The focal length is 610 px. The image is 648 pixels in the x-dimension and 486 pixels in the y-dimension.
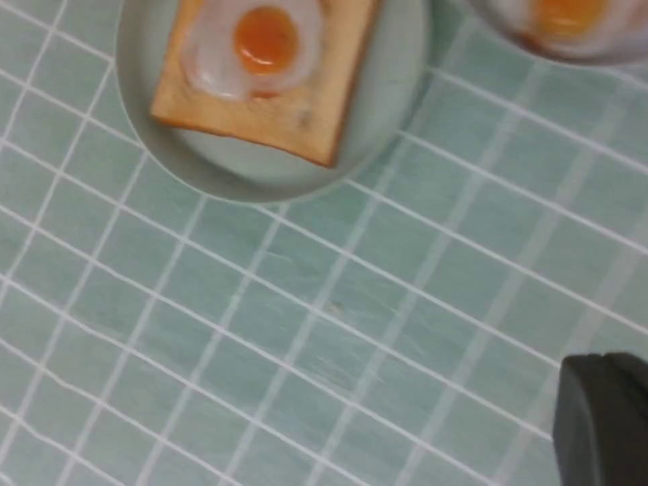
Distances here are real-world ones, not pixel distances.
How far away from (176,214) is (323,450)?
17.6cm

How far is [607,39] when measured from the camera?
1.090ft

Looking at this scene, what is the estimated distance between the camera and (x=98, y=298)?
412 mm

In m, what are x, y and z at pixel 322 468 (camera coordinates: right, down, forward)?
(-0.001, 0.139, 0.376)

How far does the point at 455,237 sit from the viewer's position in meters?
0.362

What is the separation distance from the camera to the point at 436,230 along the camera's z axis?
364 millimetres

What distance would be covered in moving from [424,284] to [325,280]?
0.061 meters

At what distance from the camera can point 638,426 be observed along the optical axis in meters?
0.086

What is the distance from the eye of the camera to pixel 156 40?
395mm

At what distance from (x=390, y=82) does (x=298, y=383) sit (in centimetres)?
19.1

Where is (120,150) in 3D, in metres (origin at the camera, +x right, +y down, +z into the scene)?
(-0.133, -0.061, 0.412)

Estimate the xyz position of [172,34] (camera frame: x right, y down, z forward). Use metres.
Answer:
(-0.090, -0.125, 0.376)

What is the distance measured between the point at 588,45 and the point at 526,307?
150 mm

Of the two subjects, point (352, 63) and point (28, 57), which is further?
point (28, 57)

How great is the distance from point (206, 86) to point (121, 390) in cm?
20.2

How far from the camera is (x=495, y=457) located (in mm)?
354

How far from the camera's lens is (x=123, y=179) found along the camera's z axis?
411mm

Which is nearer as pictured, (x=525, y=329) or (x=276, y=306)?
(x=525, y=329)

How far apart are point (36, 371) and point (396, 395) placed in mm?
242

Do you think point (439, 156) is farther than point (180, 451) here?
No

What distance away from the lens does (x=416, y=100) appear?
36.7 cm

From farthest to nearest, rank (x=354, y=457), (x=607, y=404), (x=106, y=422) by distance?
(x=106, y=422)
(x=354, y=457)
(x=607, y=404)

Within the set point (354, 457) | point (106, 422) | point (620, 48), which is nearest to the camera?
point (620, 48)
